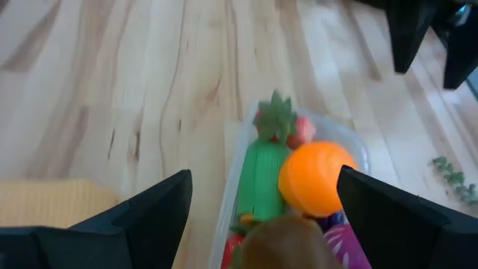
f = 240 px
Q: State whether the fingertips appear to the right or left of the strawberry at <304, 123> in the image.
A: left
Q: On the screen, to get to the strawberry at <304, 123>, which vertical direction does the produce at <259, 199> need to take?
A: up
